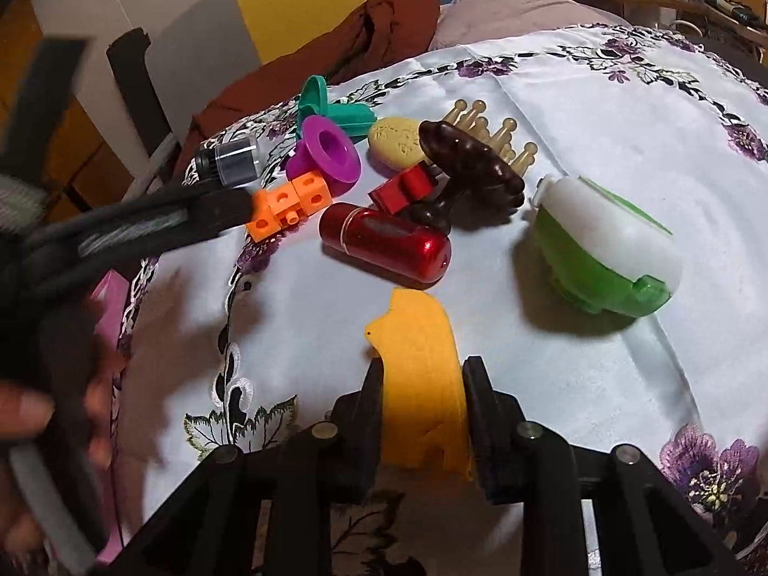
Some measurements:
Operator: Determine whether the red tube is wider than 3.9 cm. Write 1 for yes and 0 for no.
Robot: 0
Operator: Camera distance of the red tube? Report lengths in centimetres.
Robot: 14.7 cm
